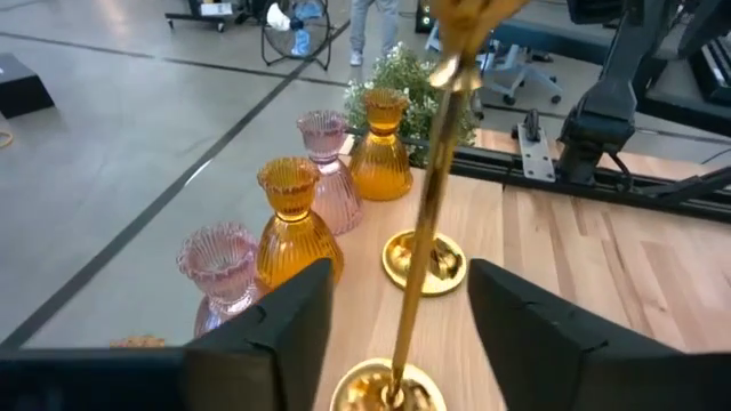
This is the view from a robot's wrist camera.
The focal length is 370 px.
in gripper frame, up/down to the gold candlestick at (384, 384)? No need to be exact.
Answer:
12 centimeters down.
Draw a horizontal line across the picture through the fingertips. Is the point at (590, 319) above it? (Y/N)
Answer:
N.
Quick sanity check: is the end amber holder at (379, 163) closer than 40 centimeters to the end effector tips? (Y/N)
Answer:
Y.
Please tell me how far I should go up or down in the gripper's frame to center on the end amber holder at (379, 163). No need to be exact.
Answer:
2 centimeters down.
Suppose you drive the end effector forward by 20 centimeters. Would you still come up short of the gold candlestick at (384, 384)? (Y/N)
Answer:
N.
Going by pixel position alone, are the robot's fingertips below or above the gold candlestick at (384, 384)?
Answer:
Above.
